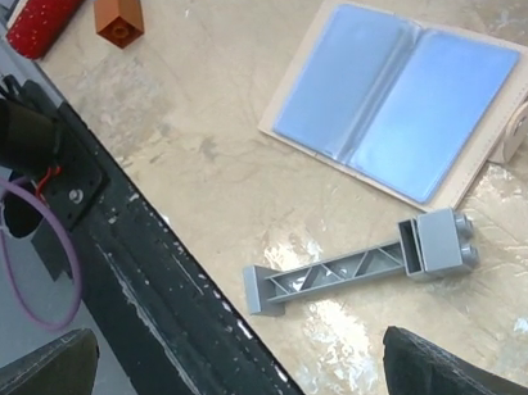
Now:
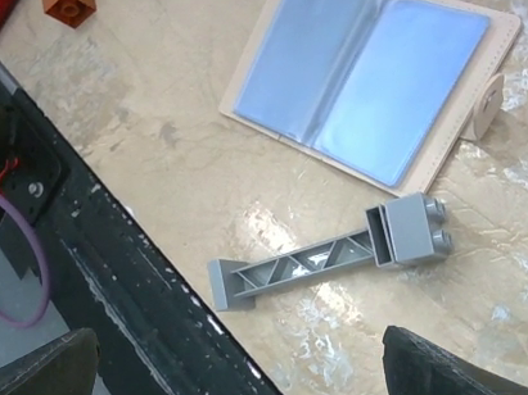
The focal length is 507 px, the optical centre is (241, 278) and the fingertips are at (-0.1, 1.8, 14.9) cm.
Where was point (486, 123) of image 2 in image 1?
[513, 148]
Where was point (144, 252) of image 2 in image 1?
[178, 258]
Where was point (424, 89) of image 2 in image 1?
[455, 115]
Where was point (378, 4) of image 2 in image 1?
[414, 37]
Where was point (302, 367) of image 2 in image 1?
[328, 372]
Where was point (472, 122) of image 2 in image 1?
[501, 146]
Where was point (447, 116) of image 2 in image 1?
[477, 139]
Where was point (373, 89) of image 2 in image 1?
[407, 114]
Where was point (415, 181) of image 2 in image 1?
[444, 199]
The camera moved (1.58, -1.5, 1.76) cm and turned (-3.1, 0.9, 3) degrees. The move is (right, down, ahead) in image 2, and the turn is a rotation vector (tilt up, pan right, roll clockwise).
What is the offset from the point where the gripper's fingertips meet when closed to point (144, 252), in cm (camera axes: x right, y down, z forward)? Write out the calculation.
In image 1: (178, 258)
Lens distortion: small
Without the rotation = (178, 258) rotated by (3.1, -0.9, -3) degrees = (168, 234)
Disparity in x = 168 - 144 = 24 px
Pixels from centre = 168 - 241 = -73 px
Depth = (focal length * move right - pixels from centre * move ahead) / disparity = (507 * 1.58 - (-73) * 1.76) / 24 = (801.06 - (-128.48)) / 24 = 929.54 / 24 = 38.7 cm
Right of the camera = (x - centre x) * depth / focal length = (144 - 241) * 38.7 / 507 = -7.4 cm
Down from the camera = (y - centre y) * depth / focal length = (252 - 278) * 38.7 / 507 = -2.0 cm
From the fingertips = (right, down, depth) - fingertips = (-7.4, -2.0, 38.7) - (-0.1, 1.8, 14.9) = (-7.3, -3.8, 23.8) cm
Would the fingertips close on that exact spot? no
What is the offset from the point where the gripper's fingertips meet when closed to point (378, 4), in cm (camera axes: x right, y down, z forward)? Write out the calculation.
In image 1: (414, 37)
Lens distortion: small
Without the rotation = (414, 37) rotated by (3.1, -0.9, -3) degrees = (396, -5)
Disparity in x = 396 - 378 = 18 px
Pixels from centre = 396 - 241 = 155 px
Depth = (focal length * move right - pixels from centre * move ahead) / disparity = (507 * 1.58 - 155 * 1.76) / 18 = (801.06 - 272.8) / 18 = 528.26 / 18 = 29.3 cm
Right of the camera: about 8.0 cm
Down from the camera: about -16.1 cm
From the fingertips = (right, down, depth) - fingertips = (8.0, -16.1, 29.3) - (-0.1, 1.8, 14.9) = (8.1, -17.9, 14.4) cm
Would the fingertips close on that exact spot? no
